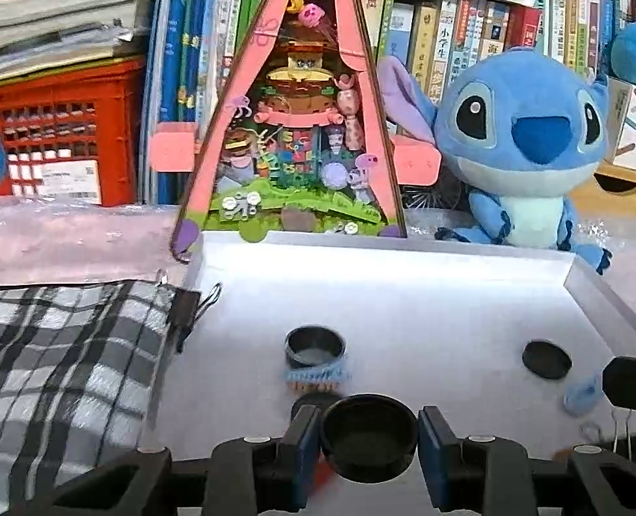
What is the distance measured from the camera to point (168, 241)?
38.2 centimetres

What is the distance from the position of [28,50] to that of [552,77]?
1.404 feet

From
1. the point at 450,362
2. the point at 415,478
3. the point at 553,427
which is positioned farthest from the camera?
the point at 450,362

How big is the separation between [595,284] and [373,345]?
0.191m

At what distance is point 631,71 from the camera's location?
1.388 feet

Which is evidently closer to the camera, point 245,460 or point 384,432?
point 245,460

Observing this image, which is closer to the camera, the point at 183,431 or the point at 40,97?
the point at 183,431

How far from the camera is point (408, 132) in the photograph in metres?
0.386

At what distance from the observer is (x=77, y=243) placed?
364 mm

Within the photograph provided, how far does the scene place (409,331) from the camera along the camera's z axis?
30.0 cm

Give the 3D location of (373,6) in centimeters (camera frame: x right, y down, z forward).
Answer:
(4.6, -23.6, 41.0)

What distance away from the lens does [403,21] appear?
0.444 meters

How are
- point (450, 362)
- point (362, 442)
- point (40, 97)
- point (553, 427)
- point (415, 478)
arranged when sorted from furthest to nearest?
point (40, 97)
point (450, 362)
point (553, 427)
point (415, 478)
point (362, 442)

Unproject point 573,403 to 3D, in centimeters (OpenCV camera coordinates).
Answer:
(14.8, 8.3, 24.5)

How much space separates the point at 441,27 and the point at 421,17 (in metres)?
0.022

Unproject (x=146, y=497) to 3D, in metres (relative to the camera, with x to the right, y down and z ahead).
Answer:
(-0.030, 0.039, 0.071)

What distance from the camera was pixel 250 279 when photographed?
0.331 metres

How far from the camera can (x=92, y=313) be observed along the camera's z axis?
0.955ft

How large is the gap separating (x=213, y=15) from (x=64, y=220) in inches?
8.58

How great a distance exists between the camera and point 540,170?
341mm

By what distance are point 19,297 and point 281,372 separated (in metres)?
0.198

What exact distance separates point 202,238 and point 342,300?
0.107 m
